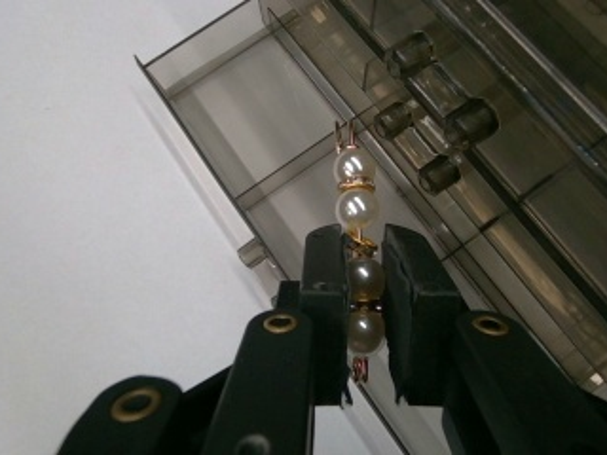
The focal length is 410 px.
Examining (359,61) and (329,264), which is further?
(359,61)

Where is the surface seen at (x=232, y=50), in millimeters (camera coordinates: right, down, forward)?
(-37, -92, 215)

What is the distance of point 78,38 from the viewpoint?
8.87 inches

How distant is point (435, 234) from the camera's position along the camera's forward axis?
0.183 m

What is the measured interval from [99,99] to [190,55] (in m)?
0.056

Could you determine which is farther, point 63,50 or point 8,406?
point 63,50

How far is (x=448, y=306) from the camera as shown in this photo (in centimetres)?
7.1

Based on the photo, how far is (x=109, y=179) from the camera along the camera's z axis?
0.204 metres

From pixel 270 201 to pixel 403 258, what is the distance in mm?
118

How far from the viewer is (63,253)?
7.72 inches

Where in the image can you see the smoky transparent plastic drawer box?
(583,190)

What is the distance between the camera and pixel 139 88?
0.215m

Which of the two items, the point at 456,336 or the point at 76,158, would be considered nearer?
the point at 456,336

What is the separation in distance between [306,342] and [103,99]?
20.0cm

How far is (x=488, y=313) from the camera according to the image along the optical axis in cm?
7.1

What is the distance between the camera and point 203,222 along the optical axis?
0.637 ft

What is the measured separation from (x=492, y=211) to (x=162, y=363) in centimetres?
14.7

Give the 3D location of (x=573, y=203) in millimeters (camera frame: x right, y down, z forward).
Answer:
(67, -6, 99)
